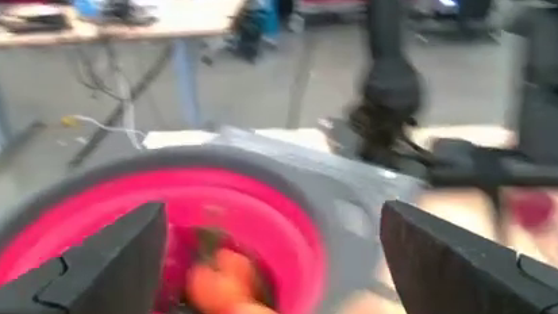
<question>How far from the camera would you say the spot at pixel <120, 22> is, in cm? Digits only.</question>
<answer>186.7</answer>
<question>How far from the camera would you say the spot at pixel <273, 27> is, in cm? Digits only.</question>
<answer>395.7</answer>
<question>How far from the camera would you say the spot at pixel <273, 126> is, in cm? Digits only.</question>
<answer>264.6</answer>
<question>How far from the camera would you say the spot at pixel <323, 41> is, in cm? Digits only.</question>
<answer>397.6</answer>
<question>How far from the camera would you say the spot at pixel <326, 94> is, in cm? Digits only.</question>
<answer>302.6</answer>
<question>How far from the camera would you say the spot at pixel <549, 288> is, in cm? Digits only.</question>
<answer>6.7</answer>
